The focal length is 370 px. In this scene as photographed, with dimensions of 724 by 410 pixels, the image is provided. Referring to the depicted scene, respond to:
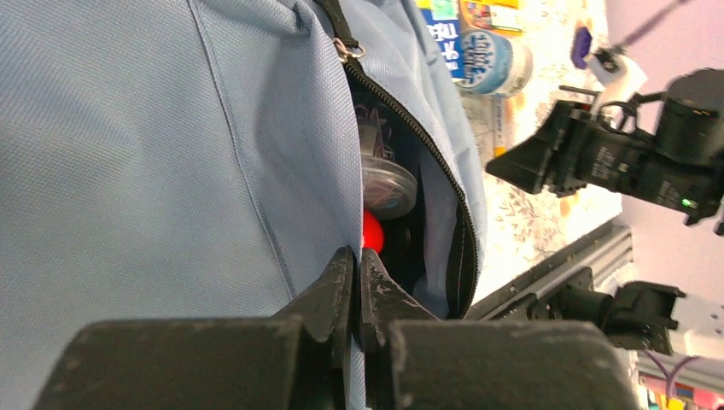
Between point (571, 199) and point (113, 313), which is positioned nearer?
point (113, 313)

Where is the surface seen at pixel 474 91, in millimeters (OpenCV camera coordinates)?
(124, -132, 412)

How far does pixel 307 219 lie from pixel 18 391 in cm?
15.6

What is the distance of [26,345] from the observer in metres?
0.166

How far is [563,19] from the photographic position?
588 millimetres

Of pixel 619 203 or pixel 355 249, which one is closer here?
pixel 355 249

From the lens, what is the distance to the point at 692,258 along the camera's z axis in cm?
69.8

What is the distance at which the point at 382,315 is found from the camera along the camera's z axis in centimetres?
7.9

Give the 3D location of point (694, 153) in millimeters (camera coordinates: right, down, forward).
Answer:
(271, -46, 297)

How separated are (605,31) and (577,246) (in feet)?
1.352

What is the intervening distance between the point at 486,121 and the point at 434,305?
12.91 inches

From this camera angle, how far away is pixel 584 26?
0.632 meters

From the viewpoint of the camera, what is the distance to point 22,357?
0.547ft

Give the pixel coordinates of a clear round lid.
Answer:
[388,183]

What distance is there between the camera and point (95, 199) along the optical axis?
0.557ft

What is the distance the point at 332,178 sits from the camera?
143 millimetres

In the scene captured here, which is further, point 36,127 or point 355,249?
point 36,127

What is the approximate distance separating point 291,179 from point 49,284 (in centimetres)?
11.9
